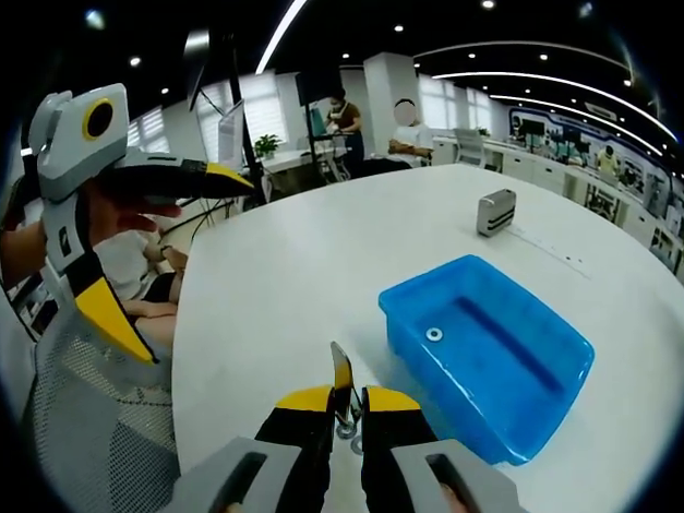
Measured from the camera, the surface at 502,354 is 15.9 centimetres away.
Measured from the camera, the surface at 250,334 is 23.1 centimetres away.
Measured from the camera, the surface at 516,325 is 16.3 centimetres away.
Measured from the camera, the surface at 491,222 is 32.1 centimetres away.
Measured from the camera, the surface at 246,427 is 13.8 centimetres away.
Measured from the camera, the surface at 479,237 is 34.4 centimetres away.
